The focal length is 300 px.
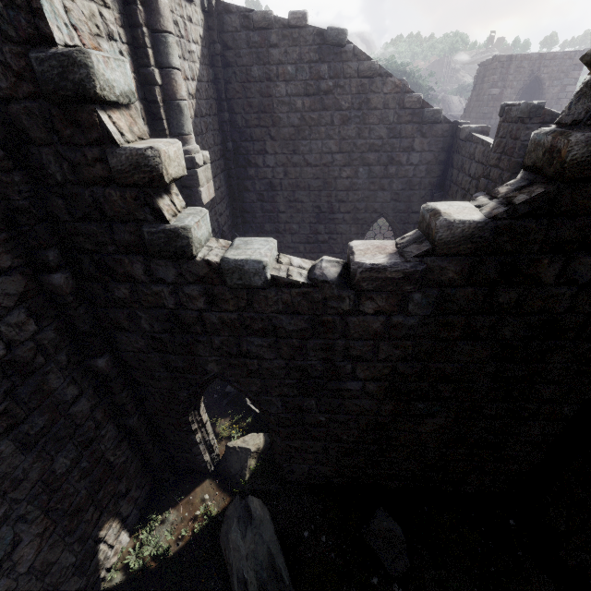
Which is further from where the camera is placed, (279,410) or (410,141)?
(410,141)

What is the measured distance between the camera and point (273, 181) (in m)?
12.4

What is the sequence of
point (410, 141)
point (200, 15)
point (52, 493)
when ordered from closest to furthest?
point (52, 493)
point (200, 15)
point (410, 141)

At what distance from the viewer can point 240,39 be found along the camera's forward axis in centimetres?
1016

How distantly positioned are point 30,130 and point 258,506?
24.6ft

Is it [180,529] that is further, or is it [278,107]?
[278,107]

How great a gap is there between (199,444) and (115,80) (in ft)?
22.6

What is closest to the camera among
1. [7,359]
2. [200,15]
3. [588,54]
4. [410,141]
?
[588,54]

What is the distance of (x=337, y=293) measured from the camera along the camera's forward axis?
13.9 feet

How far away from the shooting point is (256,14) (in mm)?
9758

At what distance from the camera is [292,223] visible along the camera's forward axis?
13.4m

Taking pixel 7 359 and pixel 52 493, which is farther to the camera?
pixel 52 493

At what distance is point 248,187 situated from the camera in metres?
12.7

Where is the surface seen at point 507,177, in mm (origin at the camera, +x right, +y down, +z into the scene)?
(5057, -2809, 7051)

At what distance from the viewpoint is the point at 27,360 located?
413 centimetres

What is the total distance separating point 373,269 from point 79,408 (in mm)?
5365

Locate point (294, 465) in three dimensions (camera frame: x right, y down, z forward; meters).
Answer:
(-0.03, 3.98, 6.91)

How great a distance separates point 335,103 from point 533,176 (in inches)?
360

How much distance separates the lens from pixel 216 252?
14.4 feet

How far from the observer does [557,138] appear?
3.30 m

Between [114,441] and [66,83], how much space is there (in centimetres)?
600

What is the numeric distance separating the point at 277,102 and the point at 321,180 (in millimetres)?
3248

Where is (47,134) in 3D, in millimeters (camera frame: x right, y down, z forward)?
(-2994, -1946, 3568)
